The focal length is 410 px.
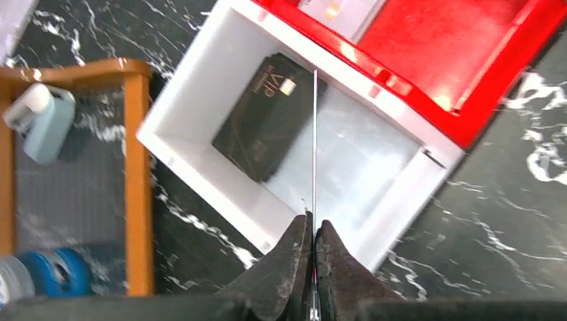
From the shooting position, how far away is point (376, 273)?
0.973 ft

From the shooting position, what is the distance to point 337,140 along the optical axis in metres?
0.32

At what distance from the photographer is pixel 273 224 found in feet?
0.90

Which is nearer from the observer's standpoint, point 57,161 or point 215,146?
point 215,146

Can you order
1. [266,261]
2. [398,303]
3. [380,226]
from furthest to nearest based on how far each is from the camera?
[380,226], [266,261], [398,303]

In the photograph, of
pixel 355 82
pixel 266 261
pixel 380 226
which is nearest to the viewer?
pixel 266 261

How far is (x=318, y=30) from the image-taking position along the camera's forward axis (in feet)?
0.80

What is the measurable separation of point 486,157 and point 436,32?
9.5 centimetres

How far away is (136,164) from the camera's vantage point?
1.193 feet

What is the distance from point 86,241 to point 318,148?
247mm

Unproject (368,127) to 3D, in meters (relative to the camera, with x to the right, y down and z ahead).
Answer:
(0.064, -0.024, 0.306)

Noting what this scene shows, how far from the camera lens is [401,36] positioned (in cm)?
29.9

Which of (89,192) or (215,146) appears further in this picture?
(89,192)

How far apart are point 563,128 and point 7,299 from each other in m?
0.42

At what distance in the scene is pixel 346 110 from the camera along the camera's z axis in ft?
1.03

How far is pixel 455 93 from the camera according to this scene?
11.05 inches

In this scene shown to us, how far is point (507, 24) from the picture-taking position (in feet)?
0.89

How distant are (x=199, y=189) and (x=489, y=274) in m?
0.20

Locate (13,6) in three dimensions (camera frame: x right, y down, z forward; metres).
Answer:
(-0.291, -0.167, 0.478)

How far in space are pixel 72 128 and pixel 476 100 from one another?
37.0 cm

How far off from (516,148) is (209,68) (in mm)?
217

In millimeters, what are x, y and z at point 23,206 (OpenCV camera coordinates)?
(-264, 48, 441)

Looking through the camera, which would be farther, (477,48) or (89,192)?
(89,192)
